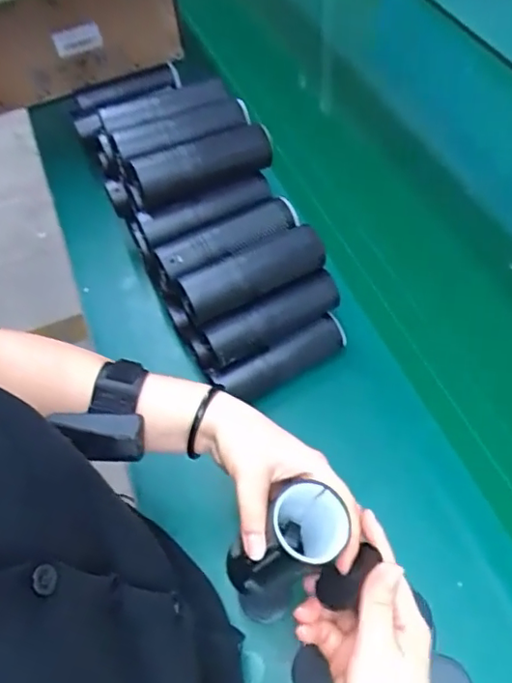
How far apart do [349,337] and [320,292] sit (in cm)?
8.0

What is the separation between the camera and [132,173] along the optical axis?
0.653 m

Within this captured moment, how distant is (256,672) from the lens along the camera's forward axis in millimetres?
533

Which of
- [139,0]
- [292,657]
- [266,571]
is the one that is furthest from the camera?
[139,0]

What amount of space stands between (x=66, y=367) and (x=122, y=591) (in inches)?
8.25

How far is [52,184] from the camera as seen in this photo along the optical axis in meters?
0.988

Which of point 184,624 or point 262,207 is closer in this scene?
point 184,624

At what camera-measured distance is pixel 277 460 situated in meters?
0.409

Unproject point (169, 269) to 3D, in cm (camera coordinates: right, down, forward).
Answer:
(-9.5, -8.0, 62.4)

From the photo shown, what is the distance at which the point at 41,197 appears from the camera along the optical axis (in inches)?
82.58

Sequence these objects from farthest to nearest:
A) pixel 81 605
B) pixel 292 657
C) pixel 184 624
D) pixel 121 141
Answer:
pixel 121 141
pixel 292 657
pixel 184 624
pixel 81 605

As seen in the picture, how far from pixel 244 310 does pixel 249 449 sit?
0.240 metres

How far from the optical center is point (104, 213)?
0.926 meters

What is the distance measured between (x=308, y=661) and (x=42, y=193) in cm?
197.3

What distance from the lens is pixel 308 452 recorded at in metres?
0.414

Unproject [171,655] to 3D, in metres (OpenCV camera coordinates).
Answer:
(-0.044, 0.164, 0.302)

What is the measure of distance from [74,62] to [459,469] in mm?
972

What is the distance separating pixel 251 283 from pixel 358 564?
324mm

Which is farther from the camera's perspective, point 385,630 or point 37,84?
point 37,84

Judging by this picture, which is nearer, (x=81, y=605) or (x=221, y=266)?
(x=81, y=605)

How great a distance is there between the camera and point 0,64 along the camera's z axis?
39.42 inches

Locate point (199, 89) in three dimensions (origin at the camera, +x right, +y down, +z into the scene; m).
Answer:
(-0.074, -0.330, 0.737)

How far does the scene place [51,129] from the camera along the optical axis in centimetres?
101.3
